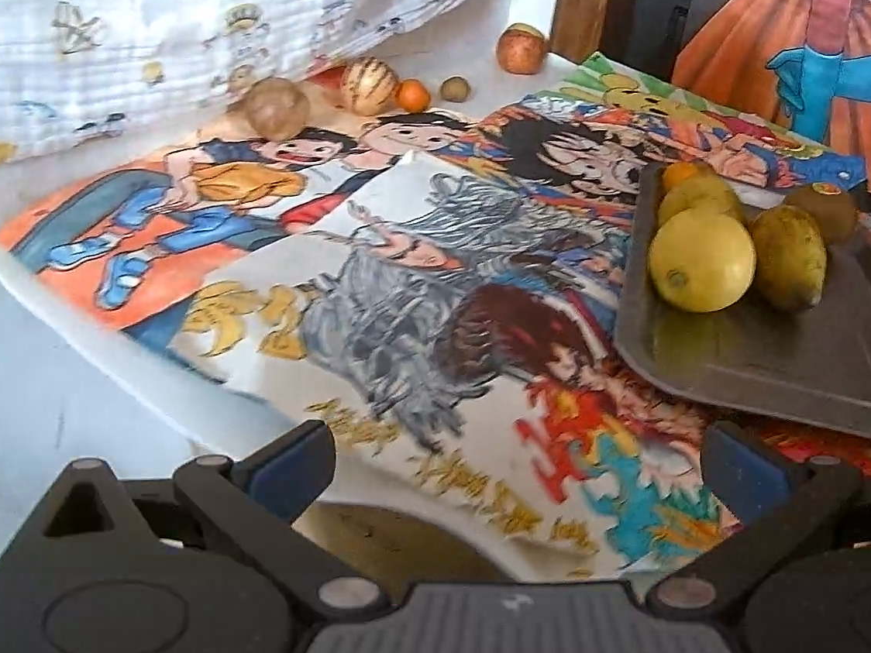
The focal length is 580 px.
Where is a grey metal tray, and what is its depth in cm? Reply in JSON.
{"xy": [808, 369], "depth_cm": 26.5}
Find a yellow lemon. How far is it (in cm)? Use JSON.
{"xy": [701, 259], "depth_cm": 26.5}
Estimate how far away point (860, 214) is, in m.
0.46
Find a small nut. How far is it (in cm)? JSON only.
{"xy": [454, 87], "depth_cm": 53.3}
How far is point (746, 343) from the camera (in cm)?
27.7
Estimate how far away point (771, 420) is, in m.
0.23
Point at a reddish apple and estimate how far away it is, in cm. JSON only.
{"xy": [521, 49], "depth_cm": 67.8}
